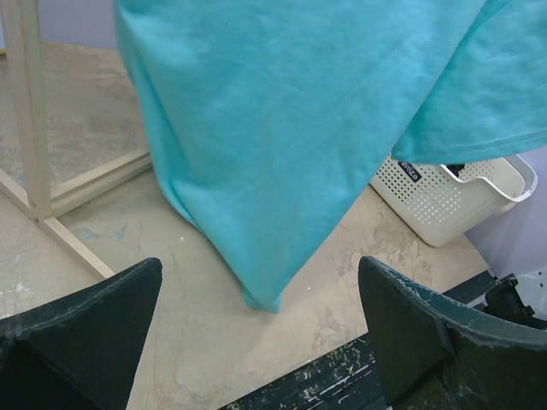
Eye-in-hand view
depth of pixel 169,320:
41.1 centimeters.
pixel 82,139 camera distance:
52.0 centimeters.
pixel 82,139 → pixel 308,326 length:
45.4 centimeters.
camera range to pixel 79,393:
8.6 centimeters.
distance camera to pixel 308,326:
48.9 centimeters.
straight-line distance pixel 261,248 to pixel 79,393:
31.6 centimeters.
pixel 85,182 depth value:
43.1 centimeters.
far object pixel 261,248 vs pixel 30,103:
Pixel 261,248.
